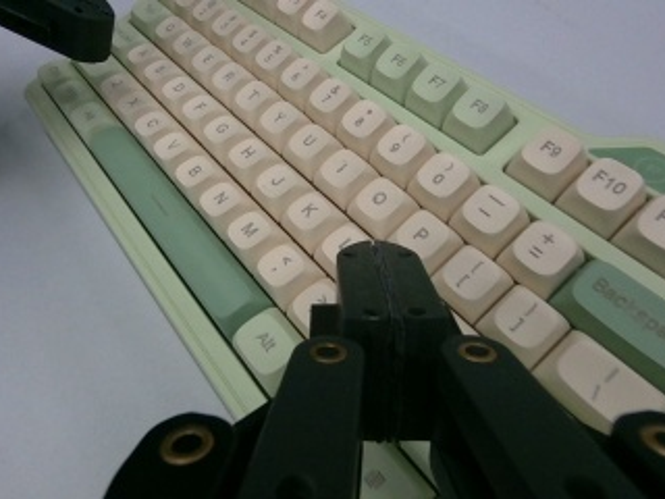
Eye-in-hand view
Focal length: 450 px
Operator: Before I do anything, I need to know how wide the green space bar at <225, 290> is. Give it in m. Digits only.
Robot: 0.017
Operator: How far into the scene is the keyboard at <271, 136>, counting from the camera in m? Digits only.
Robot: 0.173
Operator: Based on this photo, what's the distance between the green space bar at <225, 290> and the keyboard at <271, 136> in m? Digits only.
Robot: 0.064
